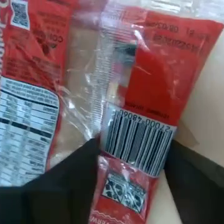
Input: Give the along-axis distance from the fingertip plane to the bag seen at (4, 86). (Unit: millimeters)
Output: 13 mm
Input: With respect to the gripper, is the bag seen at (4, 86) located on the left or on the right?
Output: left
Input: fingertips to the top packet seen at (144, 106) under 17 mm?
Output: no
